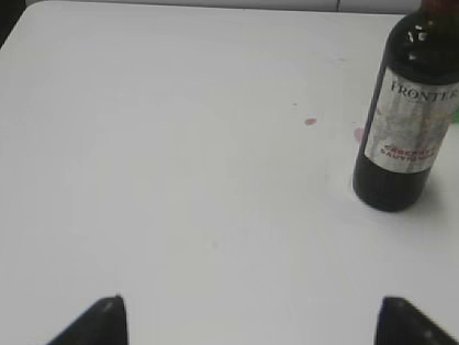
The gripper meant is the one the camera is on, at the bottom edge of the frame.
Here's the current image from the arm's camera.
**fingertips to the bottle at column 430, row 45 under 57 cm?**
Yes

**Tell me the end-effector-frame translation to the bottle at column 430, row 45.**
Right: 11.8 cm, up: 4.0 cm, forward: 25.7 cm

